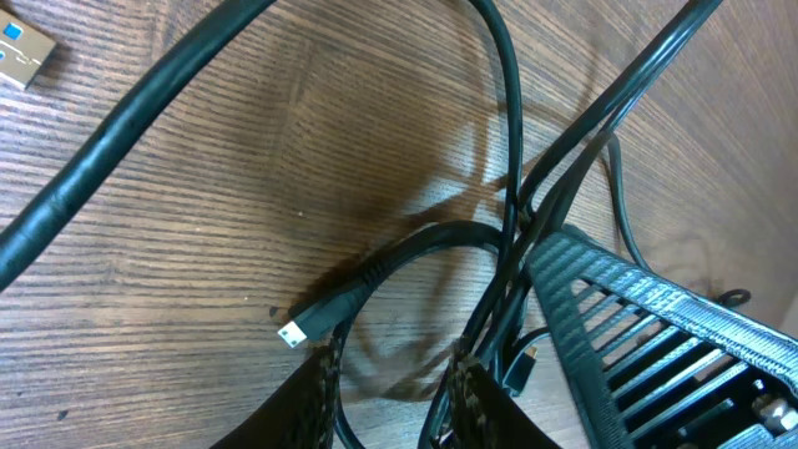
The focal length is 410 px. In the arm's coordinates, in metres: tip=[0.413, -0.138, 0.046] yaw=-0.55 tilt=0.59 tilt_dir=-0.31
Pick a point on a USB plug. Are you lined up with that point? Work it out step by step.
USB plug: pixel (26, 45)
Where the gripper would land: (304, 276)
Error right in the picture ≈ -0.059 m
Error up in the picture ≈ 0.072 m
Picture right, in the arm's axes = (cos(yaw), sin(yaw)) = (cos(-0.55), sin(-0.55)) = (0.853, -0.523)
Picture up, in the arm's axes = (-sin(yaw), cos(yaw)) = (0.523, 0.853)
Move = error right × picture right + error up × picture up = -0.059 × (0.853, -0.523) + 0.072 × (0.523, 0.853) = (-0.013, 0.092) m
Goal = tip + move = (0.413, -0.138) + (-0.013, 0.092) = (0.400, -0.046) m
Length of the move = √((-0.013)² + 0.092²) = 0.093 m
Lined up (within 0.02 m)? 0.093 ≥ 0.02, so no
